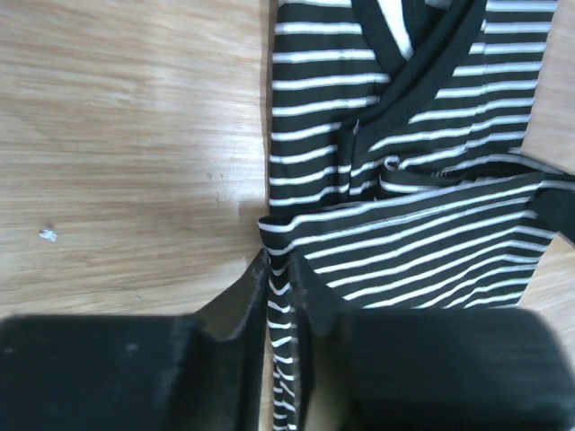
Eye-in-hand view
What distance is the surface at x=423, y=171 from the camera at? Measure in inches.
6.8 in

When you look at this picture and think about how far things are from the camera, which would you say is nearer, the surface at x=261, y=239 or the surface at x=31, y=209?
The surface at x=31, y=209

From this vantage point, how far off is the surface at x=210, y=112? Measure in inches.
5.1 in

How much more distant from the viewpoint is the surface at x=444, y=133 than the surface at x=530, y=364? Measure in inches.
5.5 in

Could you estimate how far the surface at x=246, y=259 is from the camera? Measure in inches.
6.2 in

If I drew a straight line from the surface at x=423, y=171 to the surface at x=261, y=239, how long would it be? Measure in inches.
3.4 in

